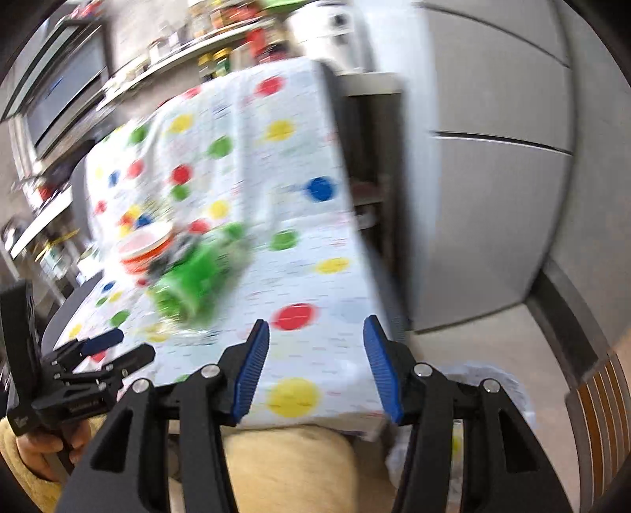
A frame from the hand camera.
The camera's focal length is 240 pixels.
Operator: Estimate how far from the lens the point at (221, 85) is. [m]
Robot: 0.369 m
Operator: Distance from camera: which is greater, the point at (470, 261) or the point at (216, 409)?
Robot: the point at (470, 261)
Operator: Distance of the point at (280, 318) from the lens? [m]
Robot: 0.286 m
